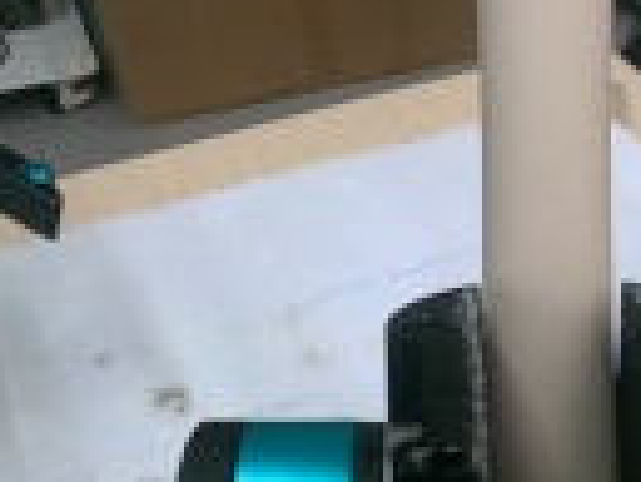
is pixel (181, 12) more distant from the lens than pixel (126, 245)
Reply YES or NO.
YES

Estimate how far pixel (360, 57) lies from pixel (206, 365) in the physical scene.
Looks like 172.4 cm.

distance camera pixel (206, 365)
About 56.2 cm from the camera.

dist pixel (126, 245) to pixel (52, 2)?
180.6 cm or so.

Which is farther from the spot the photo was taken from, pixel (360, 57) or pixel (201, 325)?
Looks like pixel (360, 57).

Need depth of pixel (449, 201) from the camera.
Roughly 66.2 cm from the viewpoint.

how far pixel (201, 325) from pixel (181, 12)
Looks like 156.4 cm.

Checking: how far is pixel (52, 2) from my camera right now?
Looks like 234.7 cm.

